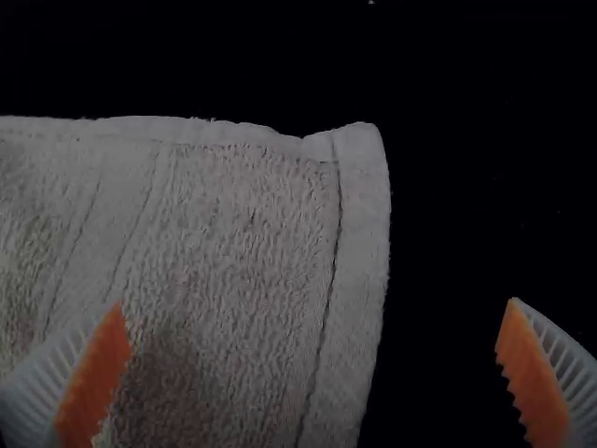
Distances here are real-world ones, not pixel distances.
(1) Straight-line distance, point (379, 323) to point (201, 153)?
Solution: The distance is about 0.071 metres.
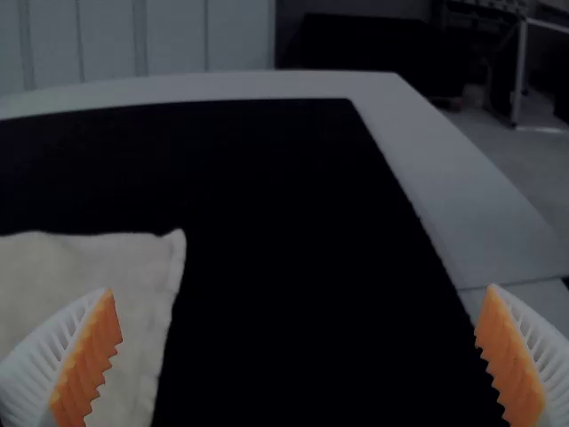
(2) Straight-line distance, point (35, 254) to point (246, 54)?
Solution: The distance is about 3.032 metres.
